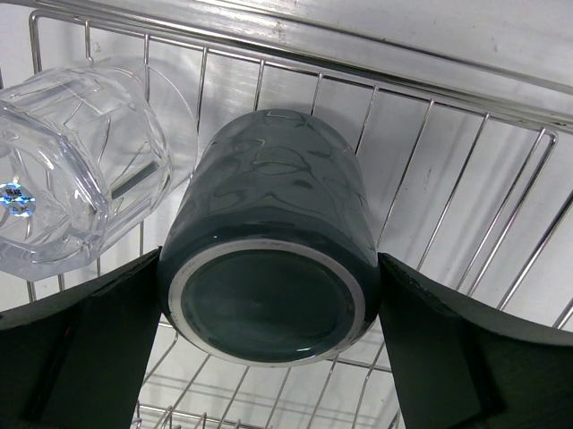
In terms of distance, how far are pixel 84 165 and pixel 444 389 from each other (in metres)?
0.127

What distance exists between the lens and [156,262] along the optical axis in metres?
0.132

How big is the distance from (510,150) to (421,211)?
0.063m

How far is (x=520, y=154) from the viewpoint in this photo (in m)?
0.212

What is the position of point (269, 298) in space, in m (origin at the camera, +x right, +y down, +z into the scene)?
(-0.005, 0.027, 0.117)

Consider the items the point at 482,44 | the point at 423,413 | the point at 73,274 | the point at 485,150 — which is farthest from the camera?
the point at 73,274

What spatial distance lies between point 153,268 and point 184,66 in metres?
0.131

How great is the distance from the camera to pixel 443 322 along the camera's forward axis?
0.084 meters

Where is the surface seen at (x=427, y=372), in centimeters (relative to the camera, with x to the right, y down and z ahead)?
(3.8, 4.2, 9.3)

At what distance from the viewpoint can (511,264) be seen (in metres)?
0.248

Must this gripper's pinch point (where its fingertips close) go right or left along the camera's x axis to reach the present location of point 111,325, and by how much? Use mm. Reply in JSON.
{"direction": "left", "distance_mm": 44}

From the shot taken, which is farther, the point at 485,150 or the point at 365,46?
the point at 485,150

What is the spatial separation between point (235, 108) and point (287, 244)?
13.4 cm

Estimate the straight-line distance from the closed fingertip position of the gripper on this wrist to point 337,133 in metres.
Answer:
0.093

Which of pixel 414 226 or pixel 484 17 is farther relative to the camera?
pixel 414 226

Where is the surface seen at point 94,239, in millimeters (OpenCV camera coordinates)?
(-70, 8, 127)

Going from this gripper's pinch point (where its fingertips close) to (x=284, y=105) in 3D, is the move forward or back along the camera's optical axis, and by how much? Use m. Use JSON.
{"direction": "forward", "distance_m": 0.060}

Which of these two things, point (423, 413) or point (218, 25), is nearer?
point (423, 413)

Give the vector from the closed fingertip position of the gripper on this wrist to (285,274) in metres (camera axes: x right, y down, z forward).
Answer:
(0.006, 0.001, -0.038)

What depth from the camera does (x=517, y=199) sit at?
8.89 inches

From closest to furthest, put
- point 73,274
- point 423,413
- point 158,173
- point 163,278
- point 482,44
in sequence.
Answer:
point 423,413, point 163,278, point 158,173, point 482,44, point 73,274

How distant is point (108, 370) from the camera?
0.321ft

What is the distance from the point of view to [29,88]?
0.405ft

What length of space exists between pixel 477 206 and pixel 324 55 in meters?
0.138

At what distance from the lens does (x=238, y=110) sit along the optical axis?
213 millimetres

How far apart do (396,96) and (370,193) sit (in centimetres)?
6.2

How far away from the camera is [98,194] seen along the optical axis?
122 mm
